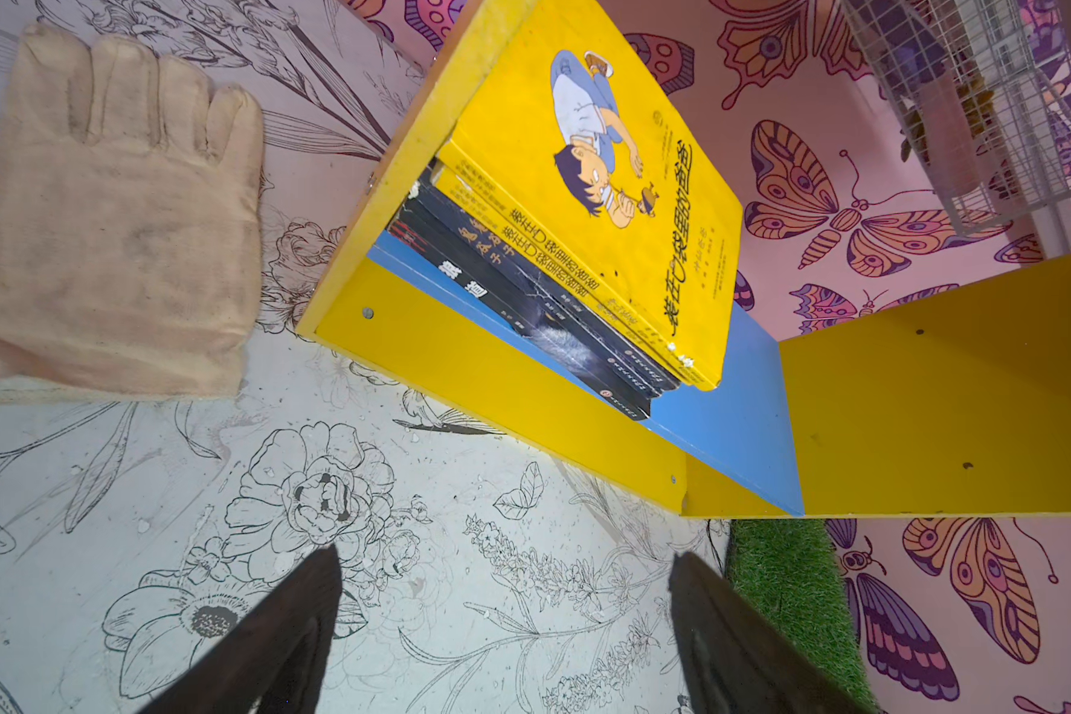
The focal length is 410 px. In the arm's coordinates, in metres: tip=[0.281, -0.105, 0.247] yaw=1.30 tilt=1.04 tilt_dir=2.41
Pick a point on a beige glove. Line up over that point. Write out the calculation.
Beige glove: at (105, 284)
Where the gripper would land: (280, 555)
Gap right in the image: about -0.126 m
Gap up in the image: about 0.141 m
Image right, in the arm's axes = (cos(yaw), sin(yaw)) = (cos(1.30), sin(1.30)) = (0.267, 0.964)
Image up, in the arm's axes = (-sin(yaw), cos(yaw)) = (-0.964, 0.267)
Move = gap right * image right + gap up * image up = -0.126 * (0.267, 0.964) + 0.141 * (-0.964, 0.267) = (-0.170, -0.084) m
Goal = tip + move = (0.281, -0.105) + (-0.170, -0.084) = (0.111, -0.189) m
Length of the move = sqrt((-0.170)^2 + (-0.084)^2) = 0.190 m
Lined up already (within 0.02 m)? 0.190 >= 0.02, so no
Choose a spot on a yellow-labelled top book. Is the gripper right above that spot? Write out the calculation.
Yellow-labelled top book: at (572, 146)
Where the gripper would land: (280, 555)
Gap right in the image: about 0.055 m
Gap up in the image: about 0.175 m
Image right, in the arm's axes = (cos(yaw), sin(yaw)) = (cos(1.30), sin(1.30)) = (0.267, 0.964)
Image up, in the arm's axes = (-sin(yaw), cos(yaw)) = (-0.964, 0.267)
Move = gap right * image right + gap up * image up = 0.055 * (0.267, 0.964) + 0.175 * (-0.964, 0.267) = (-0.154, 0.100) m
Goal = tip + move = (0.281, -0.105) + (-0.154, 0.100) = (0.127, -0.005) m
Length of the move = sqrt((-0.154)^2 + 0.100^2) = 0.184 m
Lined up (within 0.02 m)? 0.184 >= 0.02, so no
